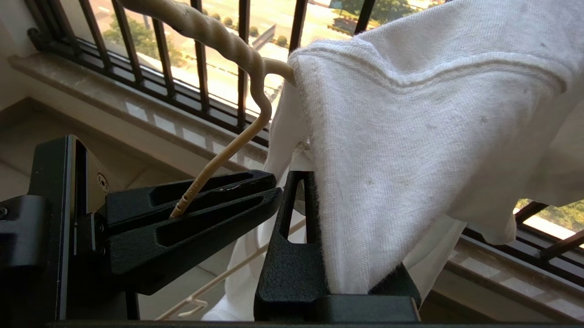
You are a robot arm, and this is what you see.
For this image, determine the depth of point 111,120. 101.9 cm
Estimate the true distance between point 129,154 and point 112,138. 8.1 cm
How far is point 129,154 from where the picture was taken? 112.8 cm
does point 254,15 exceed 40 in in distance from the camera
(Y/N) N
